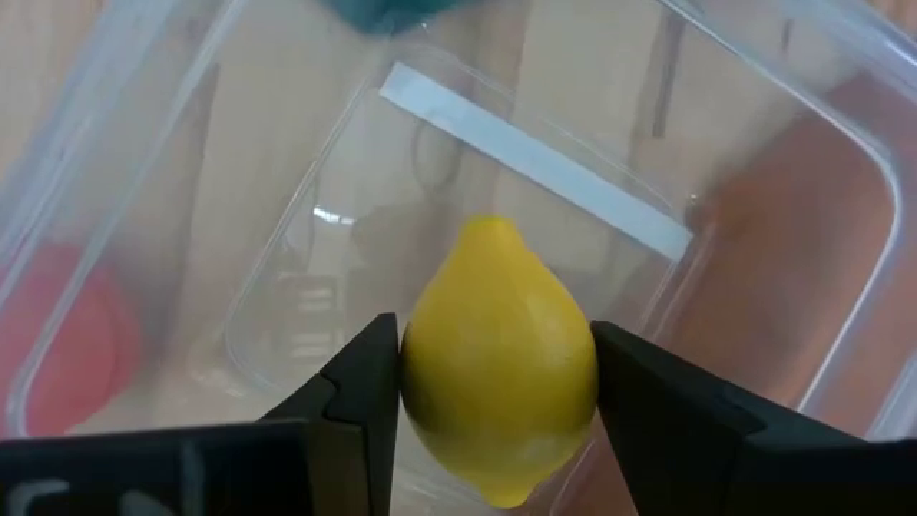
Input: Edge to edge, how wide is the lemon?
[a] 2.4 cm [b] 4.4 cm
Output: [b]
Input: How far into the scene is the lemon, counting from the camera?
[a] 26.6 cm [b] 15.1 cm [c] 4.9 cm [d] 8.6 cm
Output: [d]
